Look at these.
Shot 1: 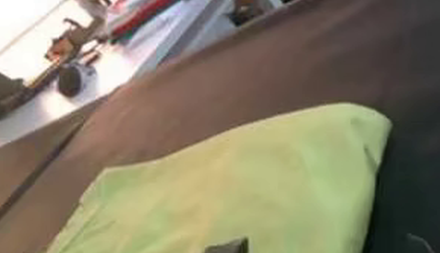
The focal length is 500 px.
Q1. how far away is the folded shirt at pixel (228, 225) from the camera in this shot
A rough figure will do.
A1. 29 cm

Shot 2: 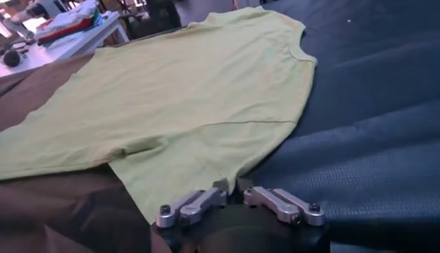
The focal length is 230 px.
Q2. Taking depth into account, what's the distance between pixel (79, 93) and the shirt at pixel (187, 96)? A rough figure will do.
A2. 31 cm

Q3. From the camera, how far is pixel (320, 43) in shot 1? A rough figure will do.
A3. 46 cm

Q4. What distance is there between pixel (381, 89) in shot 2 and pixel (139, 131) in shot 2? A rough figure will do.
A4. 33 cm

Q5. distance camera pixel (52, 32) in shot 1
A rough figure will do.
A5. 417 cm

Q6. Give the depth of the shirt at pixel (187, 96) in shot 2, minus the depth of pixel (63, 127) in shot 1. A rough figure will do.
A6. -52 cm

